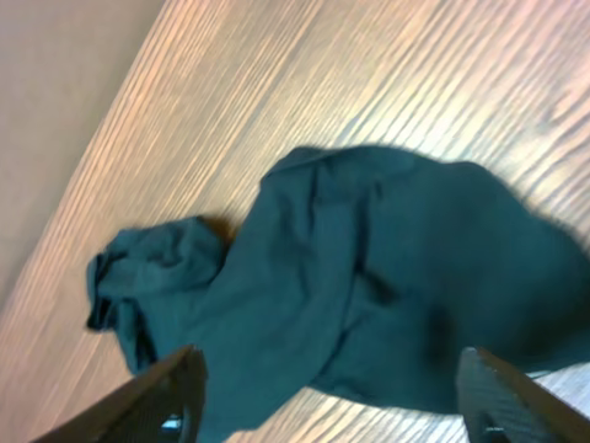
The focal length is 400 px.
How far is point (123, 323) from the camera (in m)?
0.372
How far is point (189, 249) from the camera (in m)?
0.322
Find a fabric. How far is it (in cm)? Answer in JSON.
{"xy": [390, 265], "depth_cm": 30.6}
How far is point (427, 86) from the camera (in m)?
0.302
